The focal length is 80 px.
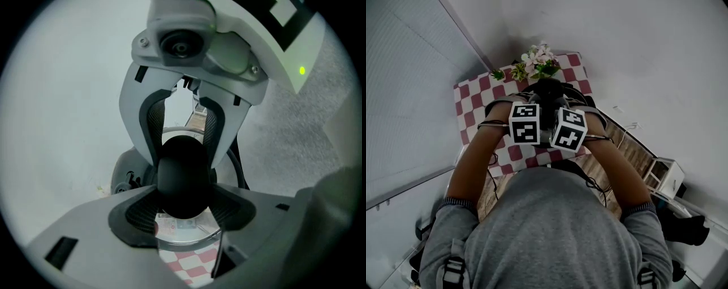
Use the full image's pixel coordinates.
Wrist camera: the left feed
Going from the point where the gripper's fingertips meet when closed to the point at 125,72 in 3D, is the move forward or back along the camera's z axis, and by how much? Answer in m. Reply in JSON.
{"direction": "forward", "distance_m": 0.233}

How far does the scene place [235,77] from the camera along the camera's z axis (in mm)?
55

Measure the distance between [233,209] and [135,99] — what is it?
122 mm

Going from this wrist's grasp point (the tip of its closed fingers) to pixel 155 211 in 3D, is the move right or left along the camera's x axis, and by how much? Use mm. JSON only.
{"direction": "left", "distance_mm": 33}

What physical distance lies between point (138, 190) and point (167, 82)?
3.81 inches

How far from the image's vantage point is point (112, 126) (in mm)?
399

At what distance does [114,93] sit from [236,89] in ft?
1.770

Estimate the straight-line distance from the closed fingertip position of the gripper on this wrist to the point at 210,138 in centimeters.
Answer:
6.6

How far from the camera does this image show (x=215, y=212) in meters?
0.067

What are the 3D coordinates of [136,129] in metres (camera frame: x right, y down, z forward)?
(-0.051, -0.016, 0.089)

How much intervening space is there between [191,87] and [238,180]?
0.515 ft

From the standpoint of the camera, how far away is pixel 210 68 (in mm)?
53

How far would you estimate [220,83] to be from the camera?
0.061 meters

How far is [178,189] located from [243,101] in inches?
4.32

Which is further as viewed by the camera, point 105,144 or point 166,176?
point 105,144

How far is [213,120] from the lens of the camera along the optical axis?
9.6 centimetres

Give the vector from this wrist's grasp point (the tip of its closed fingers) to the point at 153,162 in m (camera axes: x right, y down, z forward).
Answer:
(-0.046, -0.028, 0.000)

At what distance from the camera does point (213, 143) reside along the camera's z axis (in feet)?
0.329

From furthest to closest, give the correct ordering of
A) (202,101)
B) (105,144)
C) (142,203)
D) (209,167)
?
(105,144) → (209,167) → (202,101) → (142,203)

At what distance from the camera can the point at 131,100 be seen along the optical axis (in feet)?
0.233

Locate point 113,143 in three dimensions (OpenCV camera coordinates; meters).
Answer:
(-0.402, -0.002, 0.430)

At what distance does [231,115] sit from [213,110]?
0.019 m

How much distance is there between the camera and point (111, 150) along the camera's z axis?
16.62 inches

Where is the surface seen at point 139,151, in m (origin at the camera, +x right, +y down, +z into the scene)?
(-0.055, 0.011, 0.104)

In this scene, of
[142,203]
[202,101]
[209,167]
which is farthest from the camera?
[209,167]

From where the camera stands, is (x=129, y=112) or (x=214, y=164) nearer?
(x=129, y=112)

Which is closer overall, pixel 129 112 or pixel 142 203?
pixel 142 203
